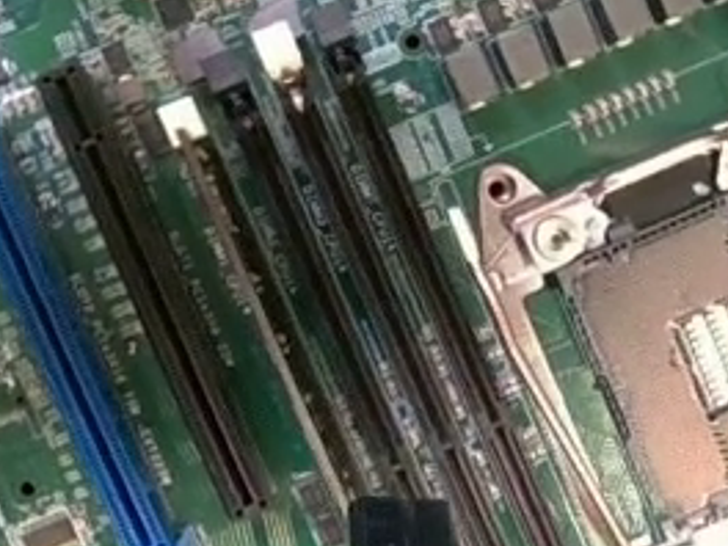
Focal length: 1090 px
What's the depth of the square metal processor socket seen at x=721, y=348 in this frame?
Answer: 0.213m
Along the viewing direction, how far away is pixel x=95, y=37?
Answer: 0.203m
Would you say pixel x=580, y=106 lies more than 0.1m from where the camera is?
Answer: yep
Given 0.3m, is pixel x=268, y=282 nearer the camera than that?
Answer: yep
